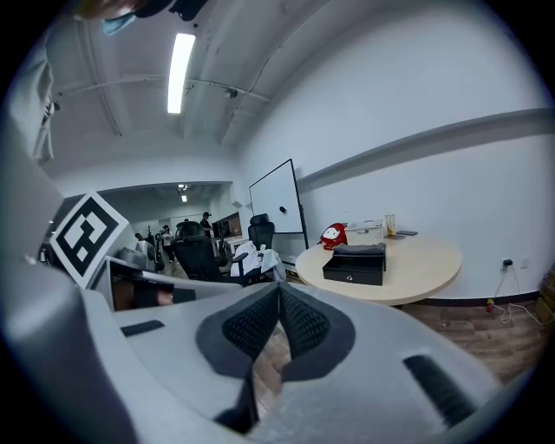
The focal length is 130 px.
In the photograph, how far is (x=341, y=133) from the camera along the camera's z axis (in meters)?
1.056

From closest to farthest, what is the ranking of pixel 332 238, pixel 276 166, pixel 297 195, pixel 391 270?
1. pixel 391 270
2. pixel 332 238
3. pixel 297 195
4. pixel 276 166

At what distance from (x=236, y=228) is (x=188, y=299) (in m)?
4.185

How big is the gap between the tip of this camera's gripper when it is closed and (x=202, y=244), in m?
0.974

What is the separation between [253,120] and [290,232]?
7.848ft

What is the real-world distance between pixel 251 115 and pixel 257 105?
23.5 centimetres

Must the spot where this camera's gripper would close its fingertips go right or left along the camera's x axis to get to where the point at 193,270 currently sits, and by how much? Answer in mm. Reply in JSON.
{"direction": "left", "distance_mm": 720}

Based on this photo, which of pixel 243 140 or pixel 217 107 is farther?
pixel 243 140

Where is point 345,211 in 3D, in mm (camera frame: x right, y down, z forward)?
(712, -71, 1296)

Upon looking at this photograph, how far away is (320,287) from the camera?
1.480 feet

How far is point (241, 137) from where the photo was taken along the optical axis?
281.7 cm

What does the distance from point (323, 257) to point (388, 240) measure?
1.658 ft

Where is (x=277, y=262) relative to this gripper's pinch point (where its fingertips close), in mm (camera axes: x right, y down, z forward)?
(-12, 496, 1450)

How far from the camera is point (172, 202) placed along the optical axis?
176.13 inches

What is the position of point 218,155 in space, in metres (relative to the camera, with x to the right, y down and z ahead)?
(-1.464, -1.529, 2.868)

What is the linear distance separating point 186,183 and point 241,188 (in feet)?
4.147

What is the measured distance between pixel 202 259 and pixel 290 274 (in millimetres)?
1603

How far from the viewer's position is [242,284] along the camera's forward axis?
1.166 metres

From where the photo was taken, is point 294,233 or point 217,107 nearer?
point 294,233

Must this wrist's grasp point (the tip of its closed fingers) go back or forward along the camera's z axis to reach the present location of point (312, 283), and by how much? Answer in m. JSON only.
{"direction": "forward", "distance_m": 0.392}

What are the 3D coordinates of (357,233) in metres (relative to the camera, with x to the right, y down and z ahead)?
(0.499, 0.100, 0.746)

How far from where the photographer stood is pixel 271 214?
75.41 inches

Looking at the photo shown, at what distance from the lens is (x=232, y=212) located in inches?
157.45

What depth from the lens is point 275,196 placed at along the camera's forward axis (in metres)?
1.789

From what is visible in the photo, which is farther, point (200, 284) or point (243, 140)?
point (243, 140)

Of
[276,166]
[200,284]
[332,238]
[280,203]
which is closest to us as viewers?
[200,284]

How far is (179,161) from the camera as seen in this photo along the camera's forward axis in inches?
89.89
